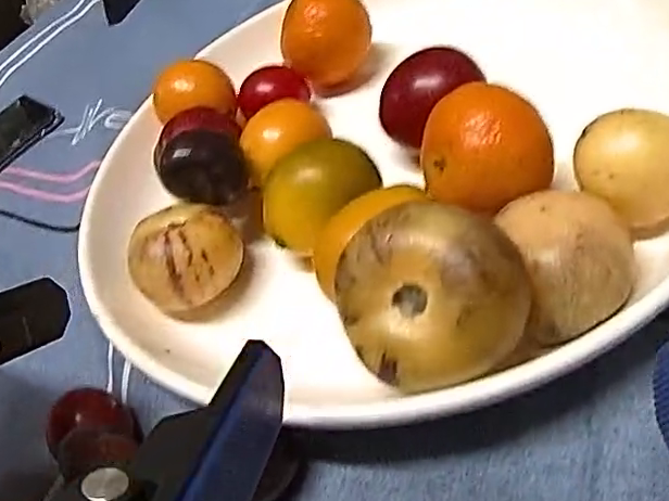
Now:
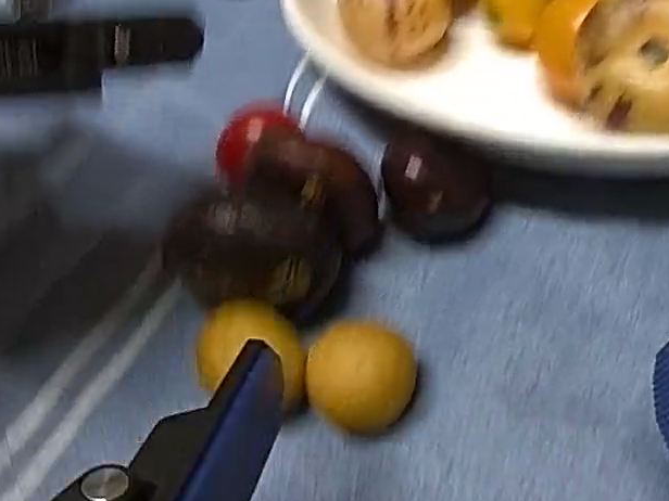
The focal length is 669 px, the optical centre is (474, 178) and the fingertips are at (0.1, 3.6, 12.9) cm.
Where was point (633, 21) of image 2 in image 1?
[381, 266]
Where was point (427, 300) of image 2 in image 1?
out of view
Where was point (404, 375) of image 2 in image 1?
out of view
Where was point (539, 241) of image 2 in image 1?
[357, 496]
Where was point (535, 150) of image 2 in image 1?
[328, 417]
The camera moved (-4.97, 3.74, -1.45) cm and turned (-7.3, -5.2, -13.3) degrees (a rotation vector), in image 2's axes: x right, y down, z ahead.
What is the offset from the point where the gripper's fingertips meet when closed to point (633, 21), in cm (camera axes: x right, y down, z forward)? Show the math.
Same point in image 1: (381, 266)
Lens distortion: small
Corrected for the turn = (381, 266) rotated by (7.3, 5.2, 13.3) degrees = (435, 164)
Shift in x = 435 − 633 = -198 px
Pixels from centre = 435 − 474 = -39 px
Depth = (focal length × move right − pixels from centre × move ahead) / shift = (669 × (-4.97) − (-39) × (-1.45)) / (-198) = (-3324.93 − 56.55) / (-198) = -3381.48 / (-198) = 17.1 cm
Right of the camera ≈ 4.2 cm
Down from the camera ≈ -4.2 cm
From the fingertips = (right, down, depth) − fingertips = (4.2, -4.2, 17.1) − (0.1, 3.6, 12.9) = (4.1, -7.8, 4.2) cm
Would the fingertips close on that exact spot? no
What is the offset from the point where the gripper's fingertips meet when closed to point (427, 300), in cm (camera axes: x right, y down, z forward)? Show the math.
Same point in image 1: out of view, so can't triangulate
Depth ≈ 17.5 cm
Right of the camera = (x − centre x) × depth / focal length = (427 − 474) × 17.5 / 669 = -1.2 cm
Down from the camera = (y − centre y) × depth / focal length = (300 − 178) × 17.5 / 669 = 3.2 cm
From the fingertips = (right, down, depth) − fingertips = (-1.2, 3.2, 17.5) − (0.1, 3.6, 12.9) = (-1.3, -0.4, 4.6) cm
Would the fingertips close on that exact spot? no
